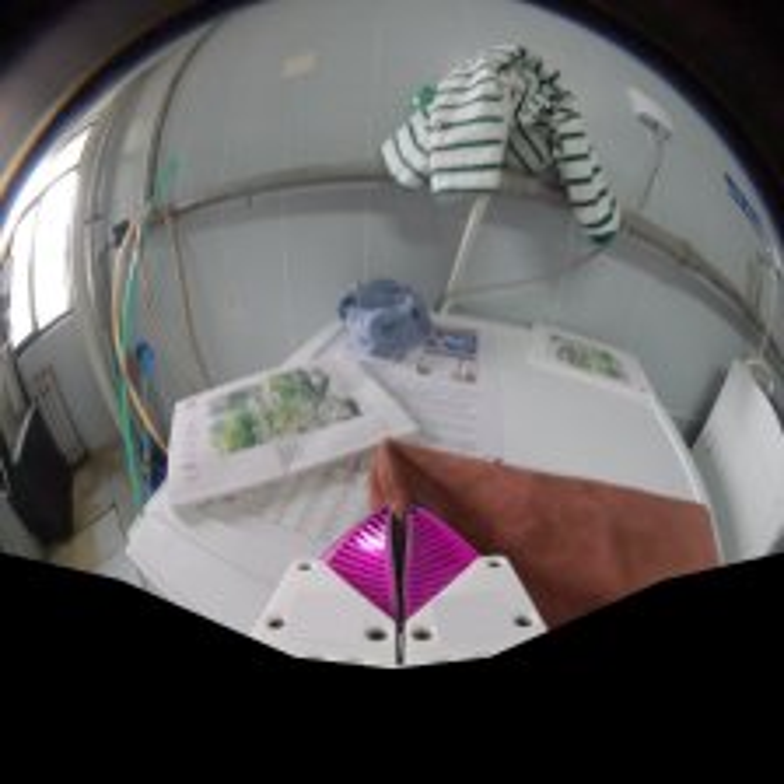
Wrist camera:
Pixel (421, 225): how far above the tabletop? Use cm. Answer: Around 16.9 cm
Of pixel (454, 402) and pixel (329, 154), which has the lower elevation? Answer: Pixel (454, 402)
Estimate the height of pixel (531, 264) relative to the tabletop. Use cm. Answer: Around 12.7 cm
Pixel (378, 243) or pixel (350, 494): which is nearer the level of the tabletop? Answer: Pixel (350, 494)
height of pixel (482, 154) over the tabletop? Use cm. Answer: Around 28.2 cm
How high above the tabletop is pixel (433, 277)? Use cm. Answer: Around 6.6 cm
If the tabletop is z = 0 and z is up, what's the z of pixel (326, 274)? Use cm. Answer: Around 5.0 cm
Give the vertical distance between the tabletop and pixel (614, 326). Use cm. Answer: Around 5.1 cm
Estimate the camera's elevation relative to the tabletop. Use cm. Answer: Around 19.8 cm
